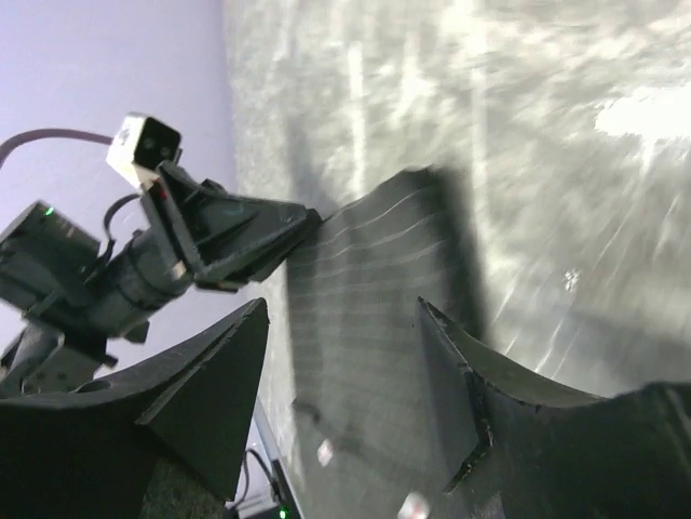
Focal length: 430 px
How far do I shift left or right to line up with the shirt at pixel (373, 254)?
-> 0.6 in to the right.
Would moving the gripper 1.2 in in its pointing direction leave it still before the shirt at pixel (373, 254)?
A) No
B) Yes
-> B
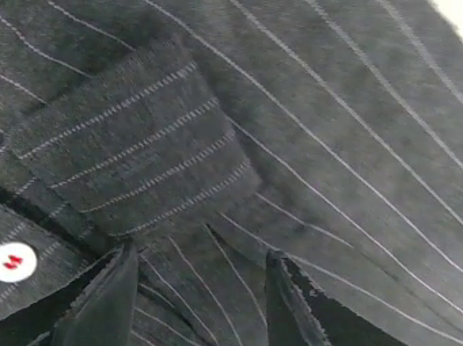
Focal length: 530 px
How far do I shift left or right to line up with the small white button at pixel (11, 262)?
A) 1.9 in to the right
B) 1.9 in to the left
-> B
